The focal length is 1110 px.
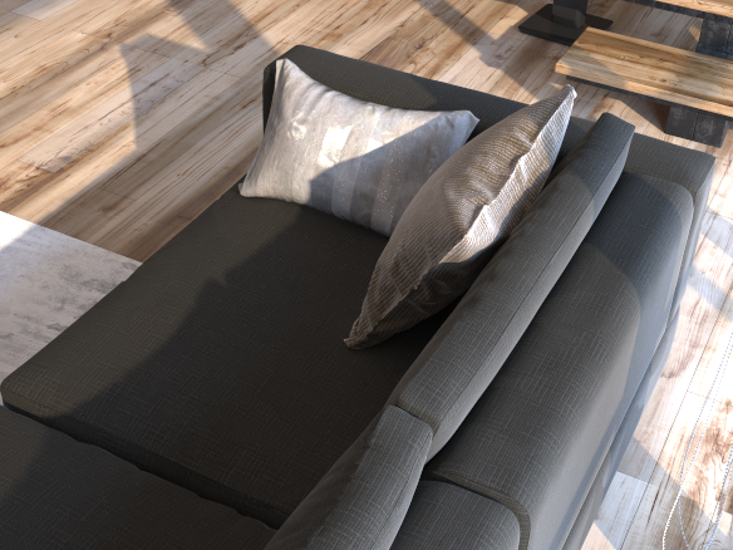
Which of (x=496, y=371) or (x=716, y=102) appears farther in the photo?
(x=716, y=102)

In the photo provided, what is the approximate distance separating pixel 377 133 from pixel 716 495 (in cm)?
101

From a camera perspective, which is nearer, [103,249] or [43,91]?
[103,249]

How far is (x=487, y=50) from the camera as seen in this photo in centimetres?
386

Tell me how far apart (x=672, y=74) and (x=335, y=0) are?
1.38 metres

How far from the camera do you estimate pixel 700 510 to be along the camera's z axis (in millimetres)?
2244

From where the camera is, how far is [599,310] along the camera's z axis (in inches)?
71.4

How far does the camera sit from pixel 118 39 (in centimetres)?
384

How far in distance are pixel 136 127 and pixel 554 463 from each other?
7.09ft

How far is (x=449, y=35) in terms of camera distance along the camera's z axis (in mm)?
3945

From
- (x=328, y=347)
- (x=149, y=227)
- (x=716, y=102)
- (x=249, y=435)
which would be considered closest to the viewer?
(x=249, y=435)

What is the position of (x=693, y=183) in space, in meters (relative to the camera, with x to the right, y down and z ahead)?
(0.63, -0.18, 2.14)

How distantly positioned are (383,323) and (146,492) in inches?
20.3

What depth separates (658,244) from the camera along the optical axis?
198cm

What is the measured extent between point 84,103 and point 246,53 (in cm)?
60

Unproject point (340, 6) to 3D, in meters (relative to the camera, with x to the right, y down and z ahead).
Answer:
(-0.10, -0.99, 4.11)

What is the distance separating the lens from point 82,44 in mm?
3804

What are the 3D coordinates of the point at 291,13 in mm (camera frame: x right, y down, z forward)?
(-273, -957, 4056)

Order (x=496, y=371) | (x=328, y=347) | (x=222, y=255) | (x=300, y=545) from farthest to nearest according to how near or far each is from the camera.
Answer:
(x=222, y=255) → (x=328, y=347) → (x=496, y=371) → (x=300, y=545)

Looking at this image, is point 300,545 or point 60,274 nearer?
point 300,545

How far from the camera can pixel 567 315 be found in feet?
5.91

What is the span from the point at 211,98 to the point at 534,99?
1037 mm

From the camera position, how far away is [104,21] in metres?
3.95
